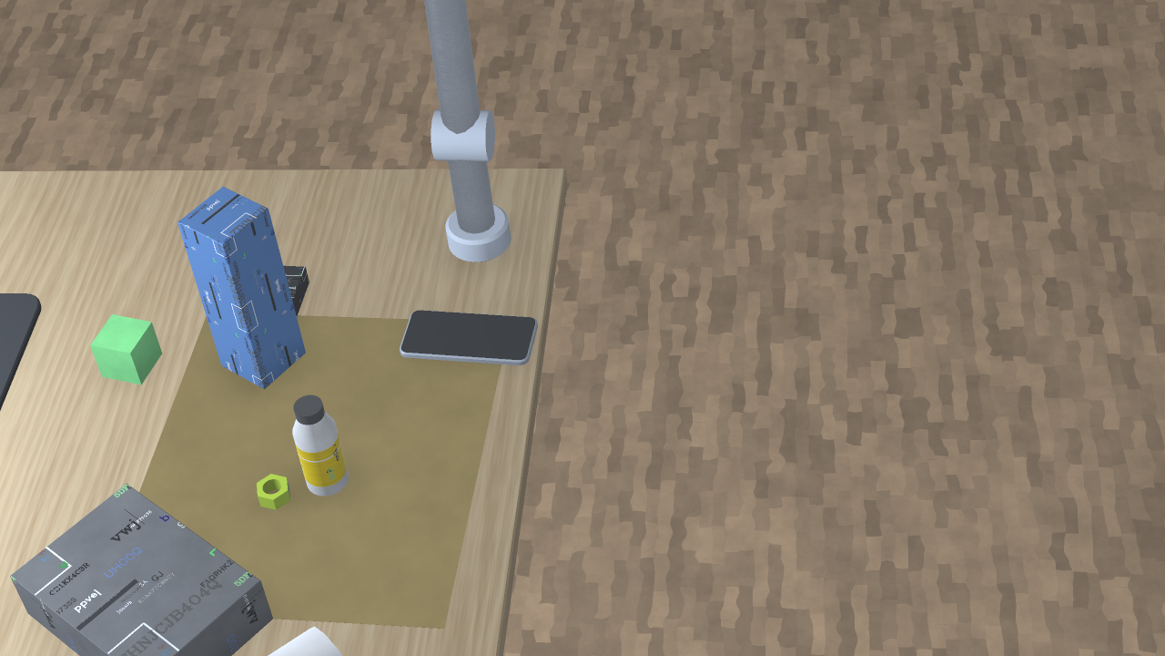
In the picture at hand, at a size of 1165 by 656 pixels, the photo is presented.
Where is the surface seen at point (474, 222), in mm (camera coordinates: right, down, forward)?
(-127, -124, 2154)

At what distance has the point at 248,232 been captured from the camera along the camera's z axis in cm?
193.0

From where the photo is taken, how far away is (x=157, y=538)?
1.832 metres

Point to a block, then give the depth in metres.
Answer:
[126,349], 2.047 metres

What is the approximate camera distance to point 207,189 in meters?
2.318

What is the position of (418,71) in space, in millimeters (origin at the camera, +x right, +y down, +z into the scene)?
(-346, -539, 3855)

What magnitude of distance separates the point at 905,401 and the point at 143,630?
165.7 centimetres

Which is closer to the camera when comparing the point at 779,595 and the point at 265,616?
the point at 265,616

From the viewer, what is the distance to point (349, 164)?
11.981ft

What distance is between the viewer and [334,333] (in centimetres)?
211.4

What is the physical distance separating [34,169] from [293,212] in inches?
64.62

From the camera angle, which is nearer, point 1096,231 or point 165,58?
point 1096,231

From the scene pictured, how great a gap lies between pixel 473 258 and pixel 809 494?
0.996m

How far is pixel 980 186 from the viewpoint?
3461 mm

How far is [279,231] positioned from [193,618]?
631 mm

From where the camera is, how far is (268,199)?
7.526ft

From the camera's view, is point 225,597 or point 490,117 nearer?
point 225,597

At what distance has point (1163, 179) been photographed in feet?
11.269

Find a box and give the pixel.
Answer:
[140, 586]
